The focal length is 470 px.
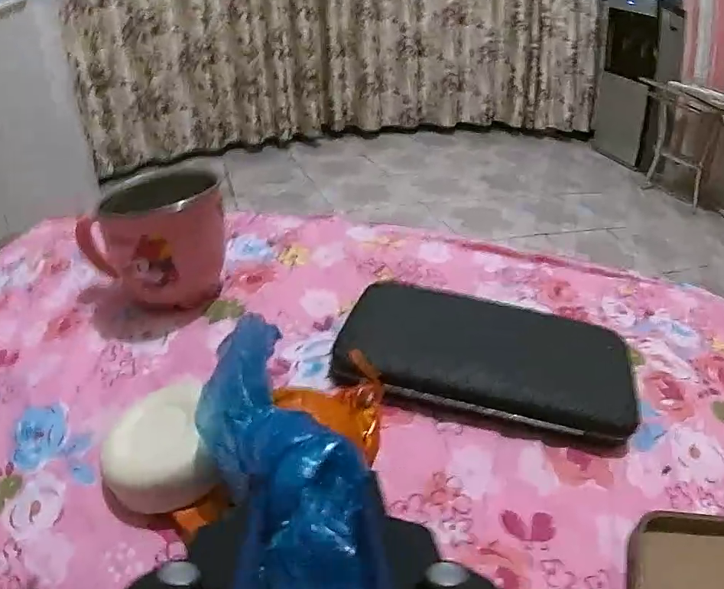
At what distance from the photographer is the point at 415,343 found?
227mm

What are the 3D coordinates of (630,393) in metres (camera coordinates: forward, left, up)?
(0.198, -0.132, -0.043)

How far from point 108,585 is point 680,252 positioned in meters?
1.828

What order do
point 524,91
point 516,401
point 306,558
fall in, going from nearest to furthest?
point 306,558
point 516,401
point 524,91

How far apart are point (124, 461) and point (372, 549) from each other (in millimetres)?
114

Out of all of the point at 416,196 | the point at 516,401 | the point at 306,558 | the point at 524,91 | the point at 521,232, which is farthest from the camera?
the point at 524,91

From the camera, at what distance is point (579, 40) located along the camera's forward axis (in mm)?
2231

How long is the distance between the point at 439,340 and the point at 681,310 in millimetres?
195

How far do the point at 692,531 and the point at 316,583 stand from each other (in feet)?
0.536

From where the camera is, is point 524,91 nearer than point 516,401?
No

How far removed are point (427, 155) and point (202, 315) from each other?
1.965m

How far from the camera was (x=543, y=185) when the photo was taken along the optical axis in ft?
6.017

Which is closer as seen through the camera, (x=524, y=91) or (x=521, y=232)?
(x=521, y=232)

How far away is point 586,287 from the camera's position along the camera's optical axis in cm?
29.4

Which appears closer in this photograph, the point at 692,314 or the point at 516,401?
the point at 516,401

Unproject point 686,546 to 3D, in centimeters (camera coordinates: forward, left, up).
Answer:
(13.9, -13.8, -9.5)

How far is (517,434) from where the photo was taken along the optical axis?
19.5 centimetres

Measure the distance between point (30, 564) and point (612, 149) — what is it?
2.902 meters

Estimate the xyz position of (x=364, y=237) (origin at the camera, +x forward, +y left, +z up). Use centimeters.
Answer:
(33.8, -0.2, 4.1)

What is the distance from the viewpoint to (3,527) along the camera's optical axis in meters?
0.140

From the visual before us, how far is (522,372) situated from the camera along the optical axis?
0.210 metres

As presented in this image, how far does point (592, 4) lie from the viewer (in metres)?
2.119

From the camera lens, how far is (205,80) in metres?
1.906
